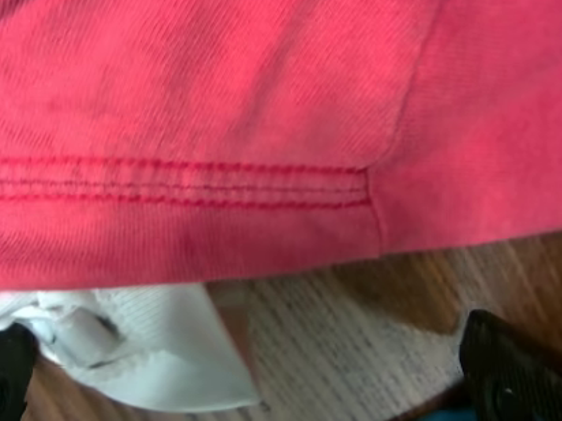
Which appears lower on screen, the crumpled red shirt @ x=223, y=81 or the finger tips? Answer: The finger tips.
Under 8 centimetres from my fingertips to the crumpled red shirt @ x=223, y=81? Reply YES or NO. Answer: YES.
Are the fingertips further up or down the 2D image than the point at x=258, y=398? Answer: Up.
